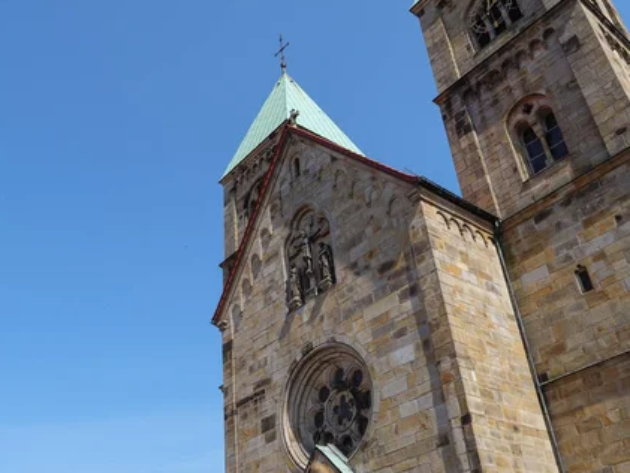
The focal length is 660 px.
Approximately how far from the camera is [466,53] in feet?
65.5

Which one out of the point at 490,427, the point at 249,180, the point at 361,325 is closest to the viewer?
the point at 490,427

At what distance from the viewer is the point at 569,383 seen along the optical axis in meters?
13.3

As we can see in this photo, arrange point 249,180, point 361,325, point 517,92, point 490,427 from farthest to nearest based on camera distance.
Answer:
point 249,180 > point 517,92 > point 361,325 > point 490,427

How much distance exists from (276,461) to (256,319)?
3.82 meters

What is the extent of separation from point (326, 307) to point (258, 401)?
3.10 meters

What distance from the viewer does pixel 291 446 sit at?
48.4ft

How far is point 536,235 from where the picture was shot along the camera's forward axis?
1526cm

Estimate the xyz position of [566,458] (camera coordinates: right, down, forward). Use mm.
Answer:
(4911, 4346, 12821)

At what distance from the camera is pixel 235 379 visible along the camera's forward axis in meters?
17.1

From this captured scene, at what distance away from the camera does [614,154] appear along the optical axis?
574 inches

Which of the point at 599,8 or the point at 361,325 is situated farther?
the point at 599,8

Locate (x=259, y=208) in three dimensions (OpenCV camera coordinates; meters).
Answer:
(-1.59, -0.79, 18.91)

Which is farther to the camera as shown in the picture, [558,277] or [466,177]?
[466,177]

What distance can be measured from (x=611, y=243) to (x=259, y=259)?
887cm

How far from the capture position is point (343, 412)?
14192 mm

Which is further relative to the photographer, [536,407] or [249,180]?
[249,180]

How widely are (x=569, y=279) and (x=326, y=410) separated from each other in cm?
600

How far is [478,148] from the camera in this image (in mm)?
17944

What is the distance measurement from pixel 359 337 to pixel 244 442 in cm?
442

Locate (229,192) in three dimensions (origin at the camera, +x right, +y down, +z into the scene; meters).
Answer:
(-4.09, -2.11, 31.66)

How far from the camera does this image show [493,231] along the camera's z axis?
625 inches

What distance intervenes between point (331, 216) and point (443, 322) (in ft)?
15.4
